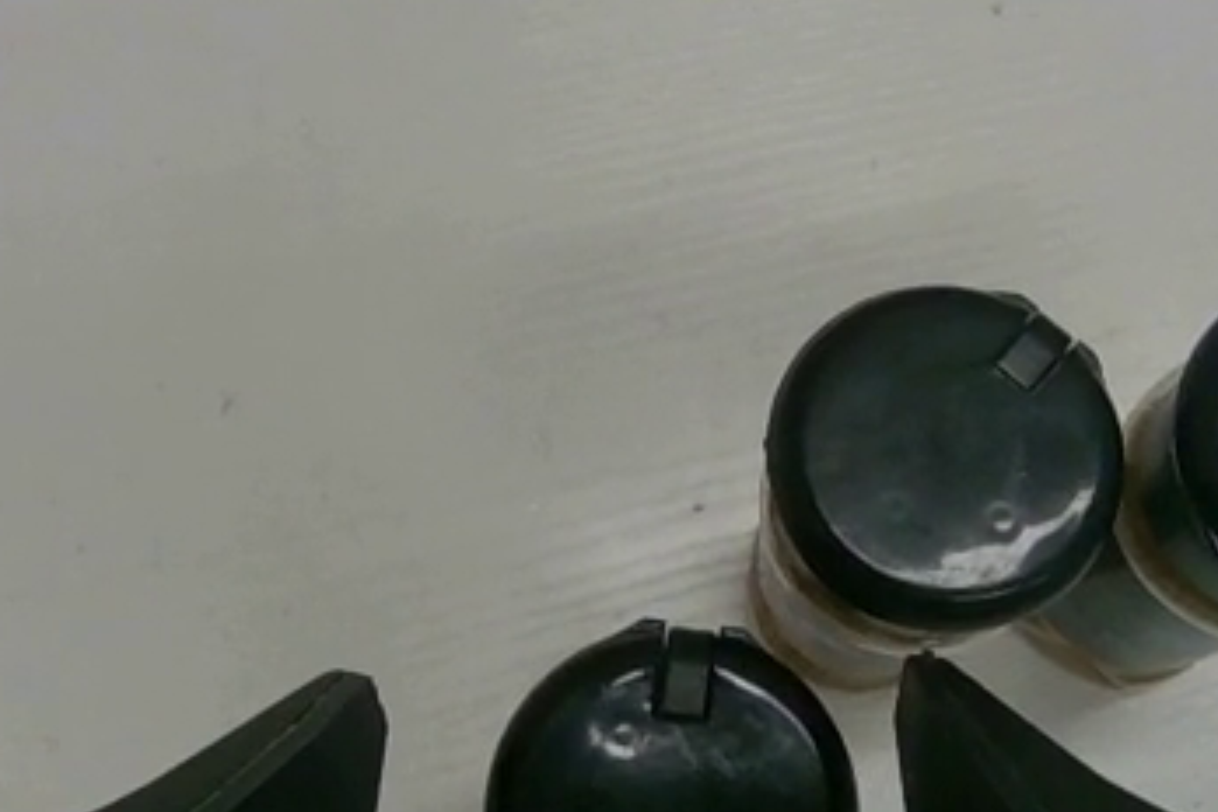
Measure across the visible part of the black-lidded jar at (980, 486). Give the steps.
Real size ≈ 4.0 cm
Edge pixels: (764, 486), (1118, 486)
Size in the image = 1118 - 764 = 354 px
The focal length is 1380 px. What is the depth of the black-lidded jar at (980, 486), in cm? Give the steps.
Depth = focal length * real size / size in the image = 1380 * 4.0 / 354 = 15.6 cm
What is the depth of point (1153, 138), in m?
0.276
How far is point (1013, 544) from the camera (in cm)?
15.4
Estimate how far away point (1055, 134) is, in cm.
27.6
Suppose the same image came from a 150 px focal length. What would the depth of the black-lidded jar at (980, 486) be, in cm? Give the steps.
Depth = focal length * real size / size in the image = 150 * 4.0 / 354 = 1.7 cm
